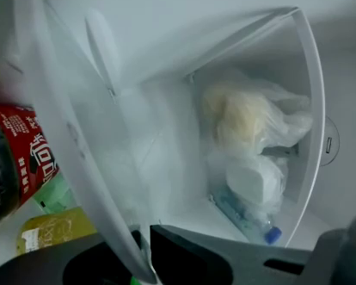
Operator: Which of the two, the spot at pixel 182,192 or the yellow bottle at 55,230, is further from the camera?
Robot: The spot at pixel 182,192
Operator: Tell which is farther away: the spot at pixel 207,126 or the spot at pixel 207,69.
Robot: The spot at pixel 207,126
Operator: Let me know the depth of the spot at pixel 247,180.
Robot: ~25.7 centimeters
